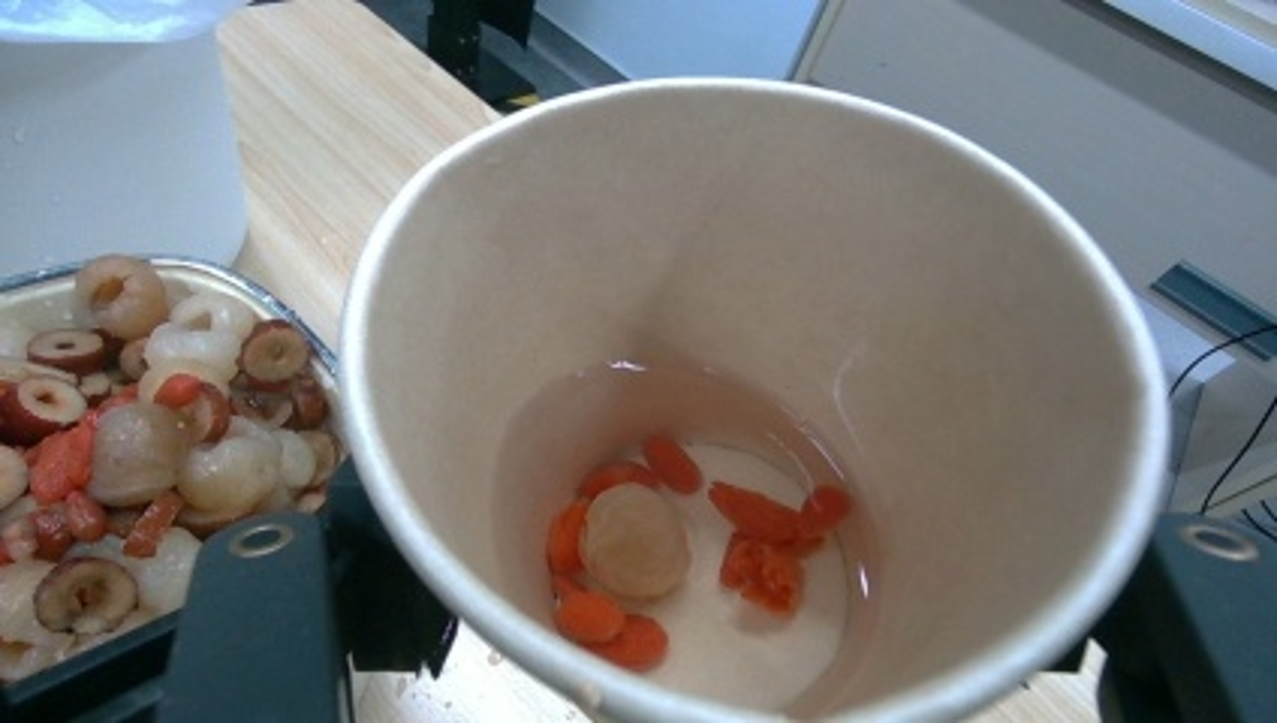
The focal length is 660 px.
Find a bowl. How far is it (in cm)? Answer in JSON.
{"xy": [730, 263], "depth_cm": 12.5}
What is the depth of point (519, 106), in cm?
160.7
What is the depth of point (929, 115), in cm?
128.5
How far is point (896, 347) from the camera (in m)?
0.11
